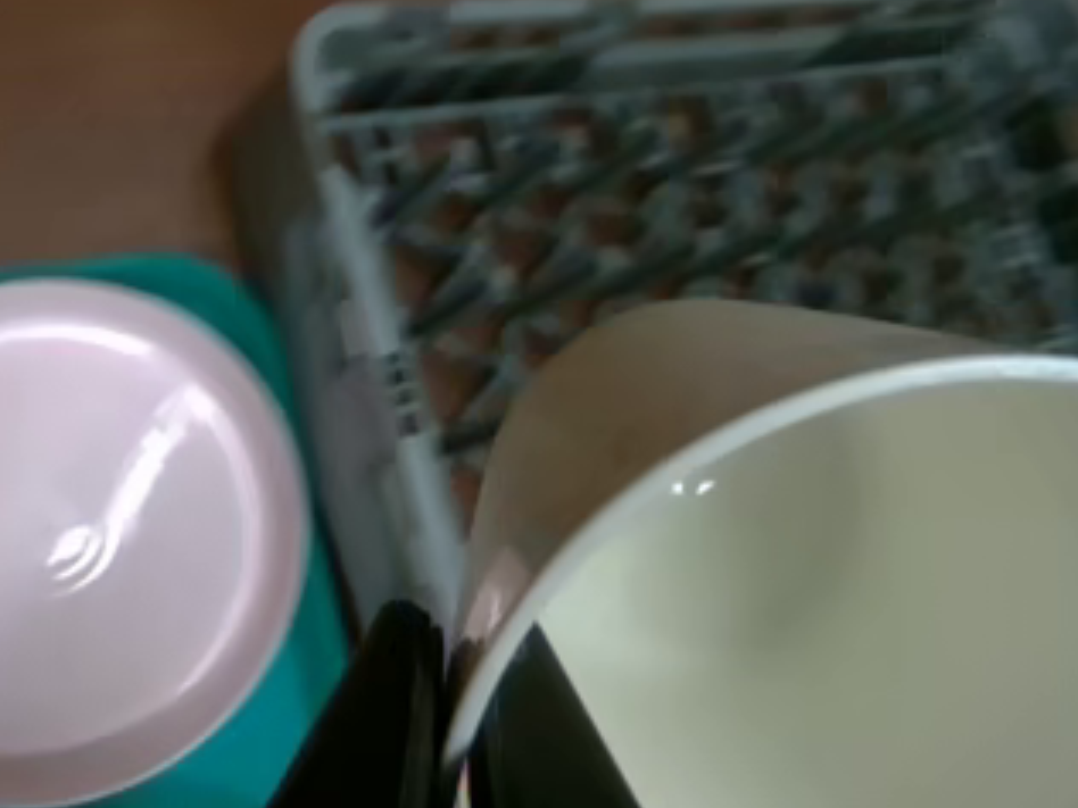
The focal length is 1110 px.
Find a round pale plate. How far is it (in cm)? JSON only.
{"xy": [35, 513], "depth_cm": 41.3}
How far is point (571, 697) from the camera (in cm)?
7.5
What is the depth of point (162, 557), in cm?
42.6
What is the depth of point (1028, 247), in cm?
64.9
